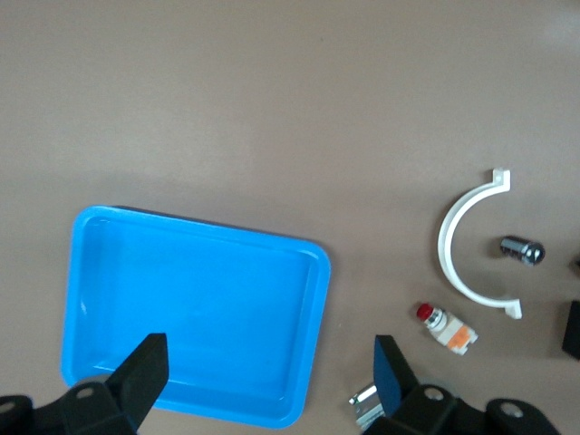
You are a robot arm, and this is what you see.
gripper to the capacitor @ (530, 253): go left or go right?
right
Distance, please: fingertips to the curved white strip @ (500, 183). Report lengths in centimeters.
40.6 centimeters
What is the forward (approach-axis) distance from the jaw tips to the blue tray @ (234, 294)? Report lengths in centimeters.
31.3 centimeters
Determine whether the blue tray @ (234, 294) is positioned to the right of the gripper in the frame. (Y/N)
N
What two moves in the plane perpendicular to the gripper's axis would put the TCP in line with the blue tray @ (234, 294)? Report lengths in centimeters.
left: 7.1 centimeters / down: 6.6 centimeters
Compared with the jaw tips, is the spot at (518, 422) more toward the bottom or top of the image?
bottom
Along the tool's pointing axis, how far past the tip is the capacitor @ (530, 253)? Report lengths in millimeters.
257 millimeters
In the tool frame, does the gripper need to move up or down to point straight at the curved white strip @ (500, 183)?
up
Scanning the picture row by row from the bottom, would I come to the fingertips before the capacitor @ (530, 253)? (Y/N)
Y
